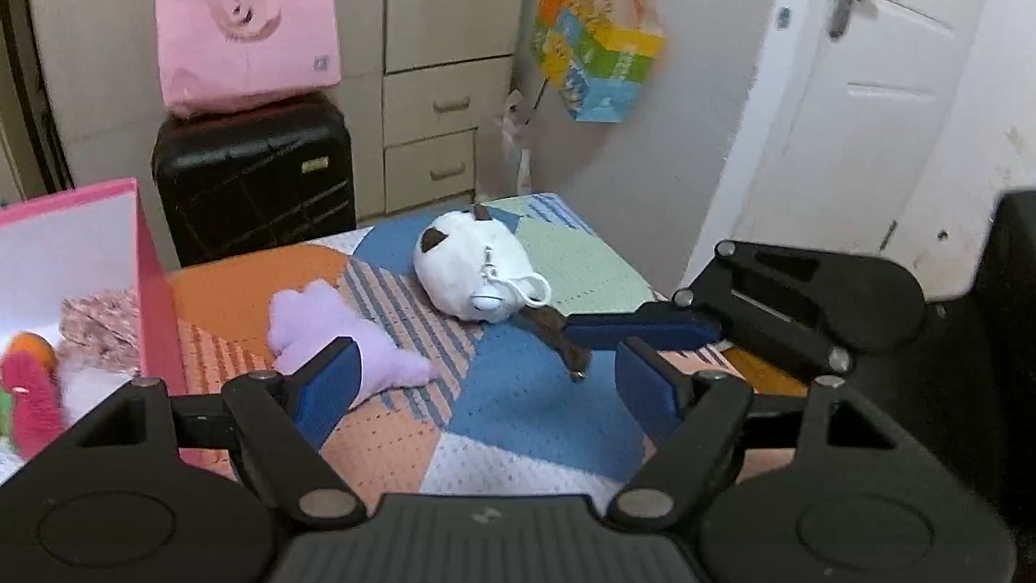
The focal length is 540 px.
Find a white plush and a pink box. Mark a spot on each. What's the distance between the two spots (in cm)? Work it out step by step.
White plush: at (470, 288), depth ≈ 34.4 cm
Pink box: at (59, 242), depth ≈ 28.2 cm
Gap across the image ≈ 27.7 cm
Depth gap = 34.4 - 28.2 = 6.2 cm
Total distance = sqrt(gap across the image^2 + depth gap^2) = sqrt(27.7^2 + 6.2^2) = 28.4 cm
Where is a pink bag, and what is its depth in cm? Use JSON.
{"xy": [249, 32], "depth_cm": 79.7}
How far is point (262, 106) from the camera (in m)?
0.89
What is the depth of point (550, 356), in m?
0.36
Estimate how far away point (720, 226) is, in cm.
89.7
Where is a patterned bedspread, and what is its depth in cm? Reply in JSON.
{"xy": [502, 423], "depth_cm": 31.6}
